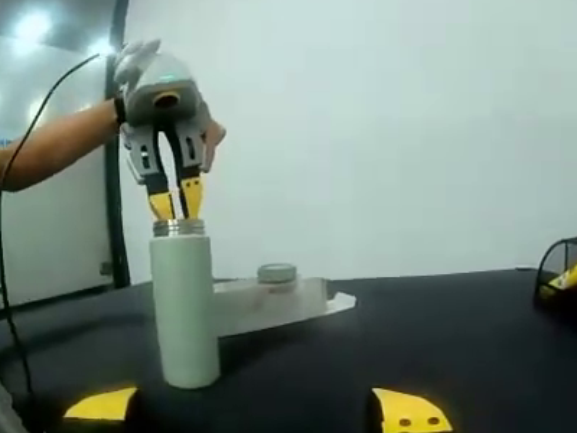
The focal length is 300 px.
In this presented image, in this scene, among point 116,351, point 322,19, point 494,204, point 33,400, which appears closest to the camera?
point 33,400

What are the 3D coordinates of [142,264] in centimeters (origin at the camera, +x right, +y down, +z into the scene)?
(-53.9, 17.0, 102.3)

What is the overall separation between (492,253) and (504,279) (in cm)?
10.8

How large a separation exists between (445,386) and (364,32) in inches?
32.97

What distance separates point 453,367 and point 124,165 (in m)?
1.183

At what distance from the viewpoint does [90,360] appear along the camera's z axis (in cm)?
30.3

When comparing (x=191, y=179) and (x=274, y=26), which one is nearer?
(x=191, y=179)

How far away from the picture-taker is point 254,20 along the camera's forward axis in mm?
838

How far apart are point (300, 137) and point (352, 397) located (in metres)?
0.681

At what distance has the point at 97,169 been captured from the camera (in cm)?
101.1

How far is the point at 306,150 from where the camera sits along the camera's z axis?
79.3 centimetres

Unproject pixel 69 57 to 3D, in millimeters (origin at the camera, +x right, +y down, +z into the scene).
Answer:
(-839, -681, 865)

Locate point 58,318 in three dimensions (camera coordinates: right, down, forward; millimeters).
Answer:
(-509, 213, 507)

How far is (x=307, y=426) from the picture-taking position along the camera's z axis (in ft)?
0.606

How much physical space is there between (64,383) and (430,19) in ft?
3.512

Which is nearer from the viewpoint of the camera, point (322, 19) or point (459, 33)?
point (459, 33)

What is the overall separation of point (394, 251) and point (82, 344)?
685mm

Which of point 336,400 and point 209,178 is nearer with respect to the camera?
point 336,400

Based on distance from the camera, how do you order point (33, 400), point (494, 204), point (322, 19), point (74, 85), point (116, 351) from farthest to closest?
point (74, 85) → point (322, 19) → point (494, 204) → point (116, 351) → point (33, 400)

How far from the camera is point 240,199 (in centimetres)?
86.8

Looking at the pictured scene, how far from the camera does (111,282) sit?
1.022 m

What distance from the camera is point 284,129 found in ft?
2.667

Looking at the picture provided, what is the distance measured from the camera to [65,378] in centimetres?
24.3
